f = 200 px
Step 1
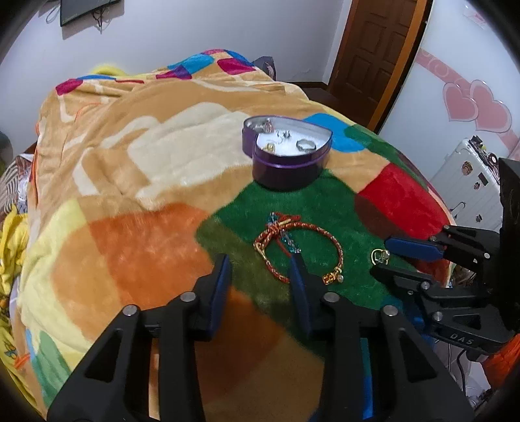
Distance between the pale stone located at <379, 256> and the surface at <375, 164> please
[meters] about 0.130 m
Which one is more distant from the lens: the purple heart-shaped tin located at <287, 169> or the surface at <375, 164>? the surface at <375, 164>
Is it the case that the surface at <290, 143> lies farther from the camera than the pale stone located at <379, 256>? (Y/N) Y
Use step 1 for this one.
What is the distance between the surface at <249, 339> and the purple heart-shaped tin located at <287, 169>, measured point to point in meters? about 0.131 m
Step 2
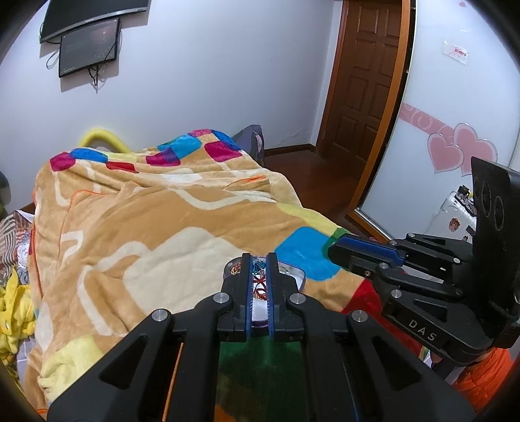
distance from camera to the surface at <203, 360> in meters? about 0.046 m
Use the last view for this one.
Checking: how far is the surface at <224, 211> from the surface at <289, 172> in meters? about 1.468 m
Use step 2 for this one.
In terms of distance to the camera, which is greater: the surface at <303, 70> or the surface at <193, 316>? the surface at <303, 70>
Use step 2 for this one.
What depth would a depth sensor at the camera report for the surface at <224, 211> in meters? about 0.355 m
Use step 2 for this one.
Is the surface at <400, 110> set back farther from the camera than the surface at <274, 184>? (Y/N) Y
